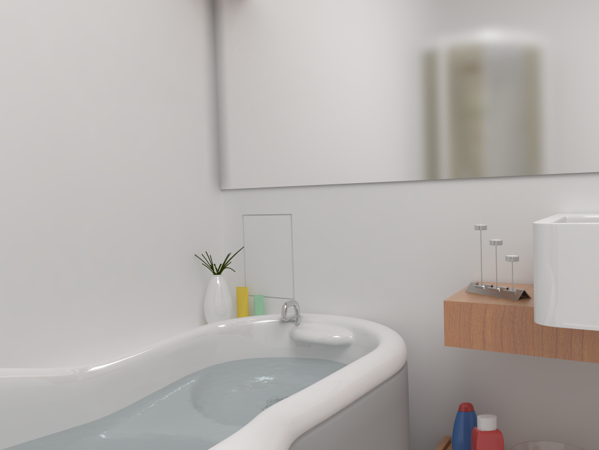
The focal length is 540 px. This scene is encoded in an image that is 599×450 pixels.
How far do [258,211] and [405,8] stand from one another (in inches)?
36.5

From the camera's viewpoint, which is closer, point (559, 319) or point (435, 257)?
point (559, 319)

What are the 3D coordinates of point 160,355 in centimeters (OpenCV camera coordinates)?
(-42, 39, 163)

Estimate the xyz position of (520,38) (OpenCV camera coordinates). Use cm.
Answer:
(67, -57, 163)

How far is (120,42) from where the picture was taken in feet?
5.96

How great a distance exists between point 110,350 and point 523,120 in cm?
150

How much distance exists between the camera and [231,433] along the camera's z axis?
1.32m

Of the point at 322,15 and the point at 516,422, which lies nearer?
the point at 516,422

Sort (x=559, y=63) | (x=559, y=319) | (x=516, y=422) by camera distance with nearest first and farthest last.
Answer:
(x=559, y=319)
(x=559, y=63)
(x=516, y=422)

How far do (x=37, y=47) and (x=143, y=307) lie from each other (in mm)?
895

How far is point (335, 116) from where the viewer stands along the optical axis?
1.97 meters

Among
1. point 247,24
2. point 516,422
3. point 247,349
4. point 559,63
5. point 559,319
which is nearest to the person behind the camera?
point 559,319

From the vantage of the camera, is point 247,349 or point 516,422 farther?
point 247,349

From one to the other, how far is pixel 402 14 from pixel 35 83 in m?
1.18

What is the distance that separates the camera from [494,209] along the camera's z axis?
67.3 inches

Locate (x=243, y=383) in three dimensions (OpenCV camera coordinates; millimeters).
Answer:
(-172, 483, 1655)

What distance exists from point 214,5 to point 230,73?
297mm

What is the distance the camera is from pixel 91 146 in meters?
1.72

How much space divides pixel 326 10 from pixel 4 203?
125 centimetres

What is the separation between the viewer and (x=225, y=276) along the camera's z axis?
2.28m

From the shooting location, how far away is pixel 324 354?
6.25ft

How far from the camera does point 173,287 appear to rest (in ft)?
6.66

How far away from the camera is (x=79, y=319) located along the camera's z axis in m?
1.68
